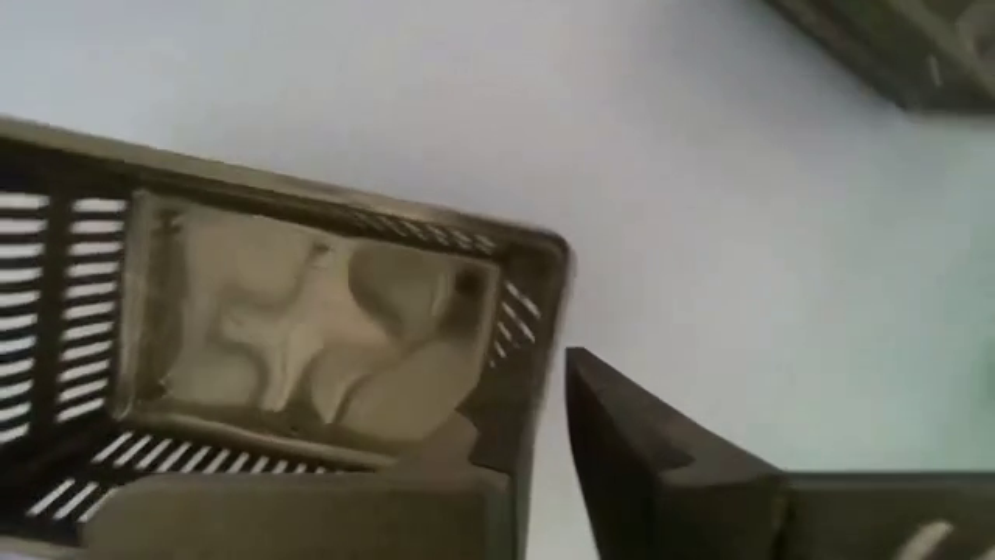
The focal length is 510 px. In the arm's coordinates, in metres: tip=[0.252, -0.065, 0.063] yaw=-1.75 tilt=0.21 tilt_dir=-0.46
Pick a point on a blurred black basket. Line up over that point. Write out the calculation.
Blurred black basket: at (280, 343)
Going straight down, the gripper lands at: (516, 304)
Error right in the picture ~ -0.080 m
Error up in the picture ~ -0.007 m
Picture right, in the arm's axes = (cos(yaw), sin(yaw)) = (cos(-1.75), sin(-1.75)) = (-0.178, -0.984)
Picture up, in the arm's axes = (-sin(yaw), cos(yaw)) = (0.984, -0.178)
Move = error right * picture right + error up * picture up = -0.080 * (-0.178, -0.984) + (-0.007) * (0.984, -0.178) = (0.007, 0.080) m
Goal = tip + move = (0.252, -0.065) + (0.007, 0.080) = (0.259, 0.015) m
Length of the move = sqrt(0.007**2 + 0.080**2) = 0.080 m
Lined up to begin with (within 0.02 m)? 0.080 >= 0.02, so no
